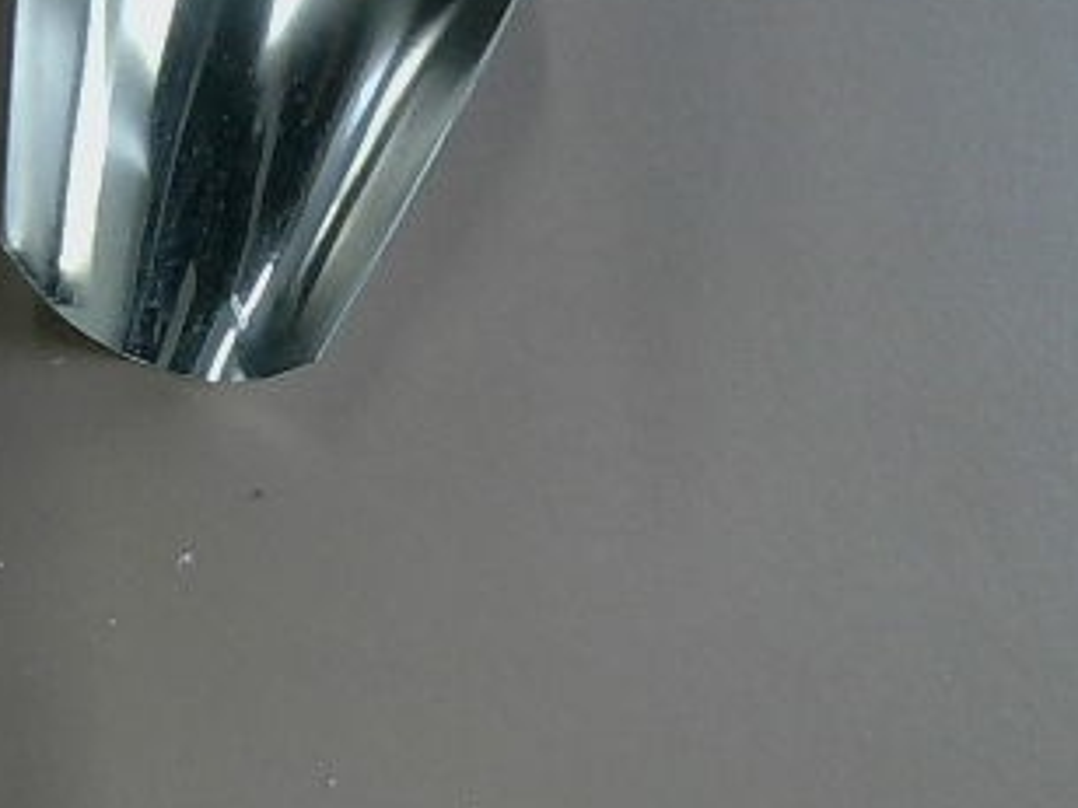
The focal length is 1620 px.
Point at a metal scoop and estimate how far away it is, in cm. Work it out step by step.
Pixel: (246, 40)
Opposite edges: (10, 33), (485, 61)
Size in pixels = sqrt((485 - 10)^2 + (61 - 33)^2) = 476 px
True size ≈ 9.1 cm
Distance from the camera = focal length * true size / size in pixels = 1620 * 9.1 / 476 = 31.0 cm
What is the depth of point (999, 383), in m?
0.35
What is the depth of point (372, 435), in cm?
34.4
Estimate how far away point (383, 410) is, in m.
0.34
